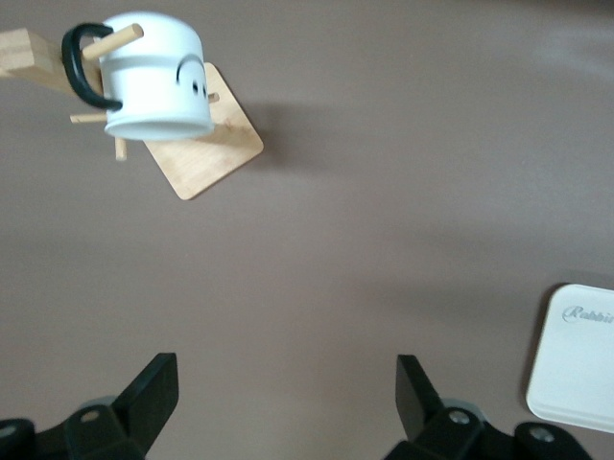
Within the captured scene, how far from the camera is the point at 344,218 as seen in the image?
58.8cm

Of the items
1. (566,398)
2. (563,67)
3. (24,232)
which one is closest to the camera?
(563,67)

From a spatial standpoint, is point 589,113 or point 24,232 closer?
point 589,113

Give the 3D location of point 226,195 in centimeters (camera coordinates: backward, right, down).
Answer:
(-60.0, -13.4, -6.1)

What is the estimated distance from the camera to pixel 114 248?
2.047 ft

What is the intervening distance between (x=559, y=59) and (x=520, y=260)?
30.0 centimetres

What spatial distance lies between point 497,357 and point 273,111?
52.8 cm

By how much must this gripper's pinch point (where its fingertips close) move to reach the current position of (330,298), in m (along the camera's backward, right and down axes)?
(-0.438, 0.043, 0.042)

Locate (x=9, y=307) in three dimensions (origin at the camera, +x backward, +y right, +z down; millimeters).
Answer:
(-650, -530, 129)

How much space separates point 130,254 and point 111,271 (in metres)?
0.05

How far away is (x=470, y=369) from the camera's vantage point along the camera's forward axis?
23.44 inches

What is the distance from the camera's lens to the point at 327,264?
23.52 inches

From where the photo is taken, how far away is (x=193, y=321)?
24.60 inches

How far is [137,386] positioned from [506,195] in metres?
0.58

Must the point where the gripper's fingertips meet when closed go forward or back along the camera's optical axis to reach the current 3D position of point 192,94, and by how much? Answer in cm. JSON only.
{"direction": "forward", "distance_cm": 15.7}

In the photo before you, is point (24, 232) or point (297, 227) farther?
point (24, 232)

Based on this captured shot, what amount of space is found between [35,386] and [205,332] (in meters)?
0.34

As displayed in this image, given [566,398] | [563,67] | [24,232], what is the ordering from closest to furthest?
[563,67] → [566,398] → [24,232]

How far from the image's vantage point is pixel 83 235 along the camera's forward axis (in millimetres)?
626

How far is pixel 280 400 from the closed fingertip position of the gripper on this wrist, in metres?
0.51

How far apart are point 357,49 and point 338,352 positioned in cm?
47.8

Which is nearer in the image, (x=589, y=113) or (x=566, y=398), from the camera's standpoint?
(x=589, y=113)

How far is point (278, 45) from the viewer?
22.45 inches

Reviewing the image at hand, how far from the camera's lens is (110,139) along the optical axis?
606 mm

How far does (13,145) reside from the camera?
24.44 inches

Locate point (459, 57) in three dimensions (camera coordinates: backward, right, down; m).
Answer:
(-0.550, 0.222, -0.264)

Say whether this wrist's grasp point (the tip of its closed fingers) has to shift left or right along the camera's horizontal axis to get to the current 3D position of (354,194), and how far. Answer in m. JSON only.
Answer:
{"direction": "right", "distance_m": 0.080}
